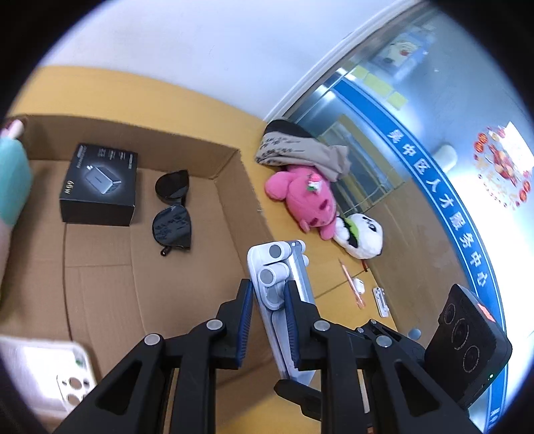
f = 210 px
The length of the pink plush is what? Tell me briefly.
About 211 millimeters, I think.
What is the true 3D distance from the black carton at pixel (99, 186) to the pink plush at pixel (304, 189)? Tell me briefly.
Roughly 411 millimeters.
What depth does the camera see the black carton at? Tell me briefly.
171 millimeters, roughly.
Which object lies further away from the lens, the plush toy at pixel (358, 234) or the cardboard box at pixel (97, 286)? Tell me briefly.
the plush toy
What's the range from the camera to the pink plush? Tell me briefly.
Its depth is about 469 millimeters.
